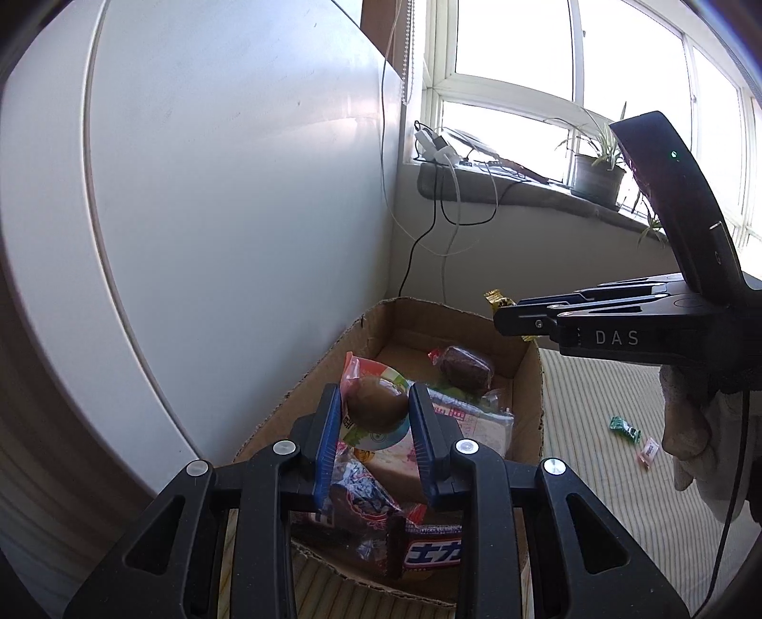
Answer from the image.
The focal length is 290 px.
| deeper object, the chocolate bar at x=429, y=553 vs the shallow cardboard box at x=531, y=405 | the shallow cardboard box |
| true distance the chocolate bar at x=429, y=553 to the striped cloth at x=596, y=419 | 250 millimetres |
| the potted plant at x=598, y=176 or the dark brown cake at x=465, y=369 nearer camera | the dark brown cake |
